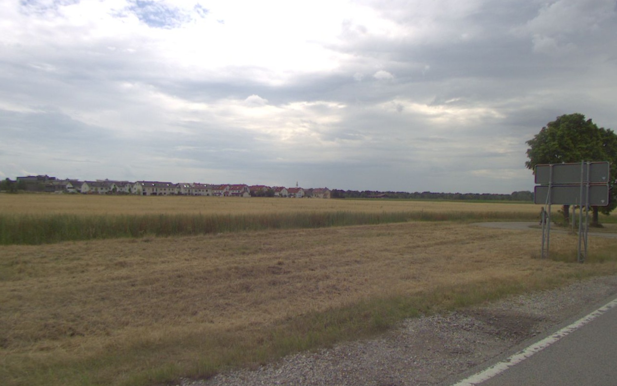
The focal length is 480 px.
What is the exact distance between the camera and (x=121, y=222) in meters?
18.6

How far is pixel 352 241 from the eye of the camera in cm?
1847

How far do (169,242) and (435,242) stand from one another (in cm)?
1011

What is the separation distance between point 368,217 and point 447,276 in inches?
868

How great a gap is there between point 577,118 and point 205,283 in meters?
36.3

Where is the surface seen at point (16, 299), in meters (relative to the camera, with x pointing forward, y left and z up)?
(7.10, 4.47, -1.57)

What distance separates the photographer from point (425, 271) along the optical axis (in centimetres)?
1132

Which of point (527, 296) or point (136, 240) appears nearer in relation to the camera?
point (527, 296)

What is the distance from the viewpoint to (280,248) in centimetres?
1590

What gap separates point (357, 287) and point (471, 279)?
105 inches

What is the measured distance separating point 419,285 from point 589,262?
7075mm

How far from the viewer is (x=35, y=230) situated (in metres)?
16.2

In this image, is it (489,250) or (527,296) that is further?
(489,250)

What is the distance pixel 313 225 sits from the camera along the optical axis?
27.7m

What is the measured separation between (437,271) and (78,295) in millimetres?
7725

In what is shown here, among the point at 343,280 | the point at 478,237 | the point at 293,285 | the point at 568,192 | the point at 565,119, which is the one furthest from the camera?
the point at 565,119

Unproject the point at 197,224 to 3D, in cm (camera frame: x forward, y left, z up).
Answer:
(2150, 505, -141)

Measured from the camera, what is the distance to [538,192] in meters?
16.0

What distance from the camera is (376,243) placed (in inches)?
693

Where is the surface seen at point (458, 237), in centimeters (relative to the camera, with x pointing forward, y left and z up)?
(2185, -673, -191)

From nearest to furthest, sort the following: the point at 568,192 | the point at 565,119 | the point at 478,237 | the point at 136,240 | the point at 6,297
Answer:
the point at 6,297 → the point at 568,192 → the point at 136,240 → the point at 478,237 → the point at 565,119

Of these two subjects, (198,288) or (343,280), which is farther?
(343,280)

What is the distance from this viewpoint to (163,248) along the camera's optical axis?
46.9ft
